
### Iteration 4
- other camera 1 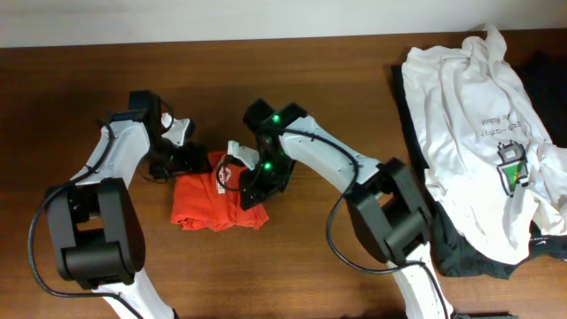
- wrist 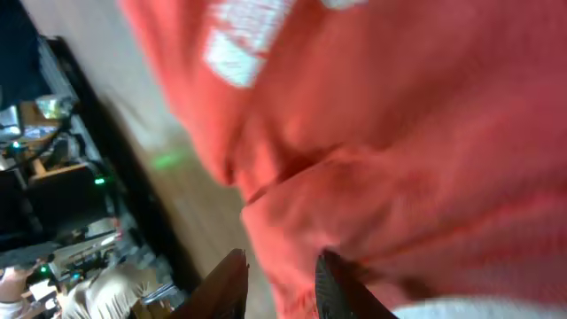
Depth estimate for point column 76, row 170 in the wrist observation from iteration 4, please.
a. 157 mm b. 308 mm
b.

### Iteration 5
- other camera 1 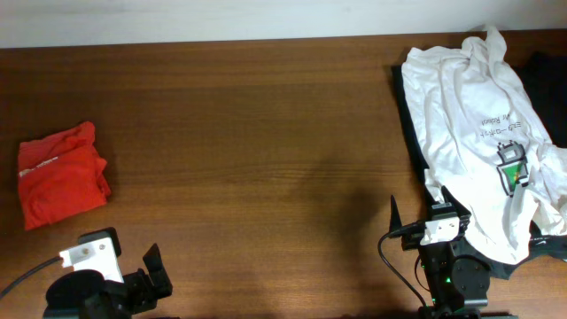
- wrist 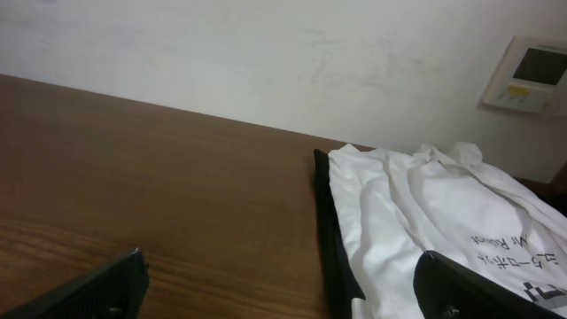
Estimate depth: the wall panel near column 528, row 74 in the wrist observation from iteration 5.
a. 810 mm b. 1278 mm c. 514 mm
c.
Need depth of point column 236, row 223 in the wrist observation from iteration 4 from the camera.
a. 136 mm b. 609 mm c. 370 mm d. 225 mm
d.
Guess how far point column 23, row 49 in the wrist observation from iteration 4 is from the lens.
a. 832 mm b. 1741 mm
a.
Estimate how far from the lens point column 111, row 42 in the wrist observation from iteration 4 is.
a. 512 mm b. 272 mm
b.
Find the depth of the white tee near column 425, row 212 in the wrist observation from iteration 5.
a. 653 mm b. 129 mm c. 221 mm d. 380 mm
d.
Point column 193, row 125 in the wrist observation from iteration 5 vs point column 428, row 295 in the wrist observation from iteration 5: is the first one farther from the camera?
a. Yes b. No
a.
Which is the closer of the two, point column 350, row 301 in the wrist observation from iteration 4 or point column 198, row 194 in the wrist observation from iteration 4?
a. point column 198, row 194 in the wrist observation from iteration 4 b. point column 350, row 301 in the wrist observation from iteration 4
b.
